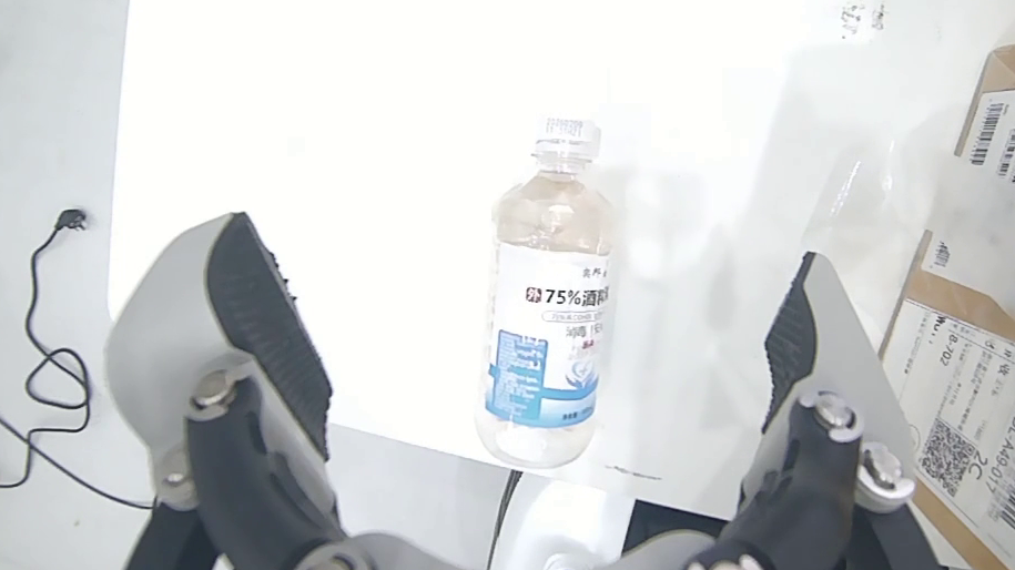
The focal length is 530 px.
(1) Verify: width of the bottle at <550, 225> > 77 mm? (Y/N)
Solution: N
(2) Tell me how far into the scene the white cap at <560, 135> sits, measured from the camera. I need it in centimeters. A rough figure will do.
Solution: 26 cm, roughly.
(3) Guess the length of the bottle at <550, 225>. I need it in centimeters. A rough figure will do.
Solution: I make the bottle at <550, 225> about 18 cm.
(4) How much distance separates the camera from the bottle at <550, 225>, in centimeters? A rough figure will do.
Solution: 26 cm from the camera.
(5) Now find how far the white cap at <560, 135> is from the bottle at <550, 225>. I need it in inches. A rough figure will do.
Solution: Best guess: 2 in.
